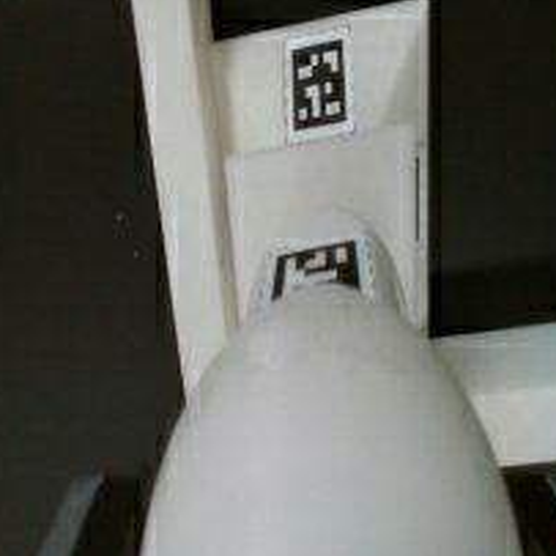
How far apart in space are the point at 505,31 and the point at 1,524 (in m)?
0.29

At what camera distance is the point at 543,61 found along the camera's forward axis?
0.568ft

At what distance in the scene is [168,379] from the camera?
0.718 ft

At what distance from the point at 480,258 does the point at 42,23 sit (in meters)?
0.20

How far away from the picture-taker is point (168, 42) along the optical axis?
155mm

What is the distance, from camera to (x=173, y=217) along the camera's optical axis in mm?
168

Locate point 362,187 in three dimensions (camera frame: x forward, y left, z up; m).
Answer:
(0.128, -0.025, 0.015)

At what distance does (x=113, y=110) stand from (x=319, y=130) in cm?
9.3

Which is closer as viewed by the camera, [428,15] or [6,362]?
[428,15]

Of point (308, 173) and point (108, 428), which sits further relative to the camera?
point (108, 428)

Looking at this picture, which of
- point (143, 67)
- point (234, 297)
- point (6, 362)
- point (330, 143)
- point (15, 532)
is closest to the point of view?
point (330, 143)

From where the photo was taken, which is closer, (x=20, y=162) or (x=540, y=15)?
(x=540, y=15)

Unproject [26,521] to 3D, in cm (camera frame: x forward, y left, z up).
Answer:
(24.6, 14.0, -7.6)

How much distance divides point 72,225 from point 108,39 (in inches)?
2.09

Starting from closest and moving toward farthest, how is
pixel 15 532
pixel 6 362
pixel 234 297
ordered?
pixel 234 297, pixel 6 362, pixel 15 532

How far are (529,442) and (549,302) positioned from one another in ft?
0.14

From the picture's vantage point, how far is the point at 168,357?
0.22 metres

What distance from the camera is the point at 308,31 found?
172 mm

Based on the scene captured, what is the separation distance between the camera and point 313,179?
0.13 metres

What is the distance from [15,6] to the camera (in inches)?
7.40

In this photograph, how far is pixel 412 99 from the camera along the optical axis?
0.17 m

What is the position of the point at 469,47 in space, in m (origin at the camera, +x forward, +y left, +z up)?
(0.174, -0.078, 0.053)

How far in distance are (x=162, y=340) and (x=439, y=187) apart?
13.6 cm
